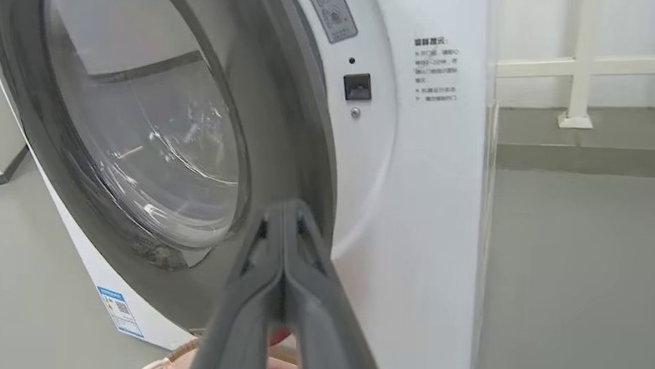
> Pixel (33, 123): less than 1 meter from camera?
yes
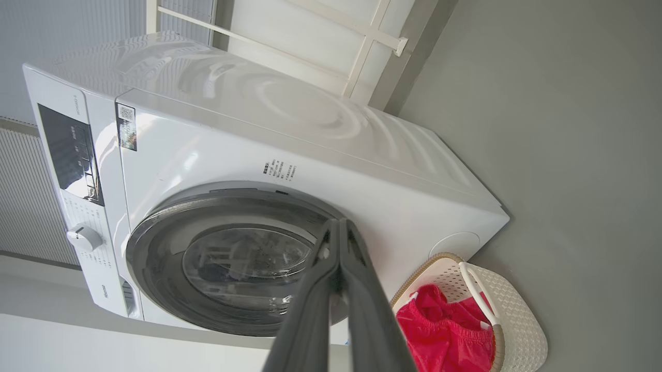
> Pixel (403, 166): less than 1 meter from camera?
yes
